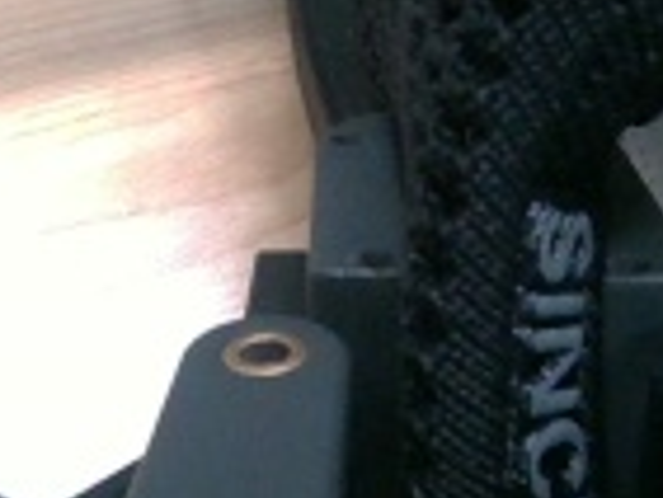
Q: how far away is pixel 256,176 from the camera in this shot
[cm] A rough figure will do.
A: 16cm
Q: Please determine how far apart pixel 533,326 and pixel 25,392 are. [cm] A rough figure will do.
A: 8cm
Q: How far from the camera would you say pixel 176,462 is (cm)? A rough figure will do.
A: 7cm
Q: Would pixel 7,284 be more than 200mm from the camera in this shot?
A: nope
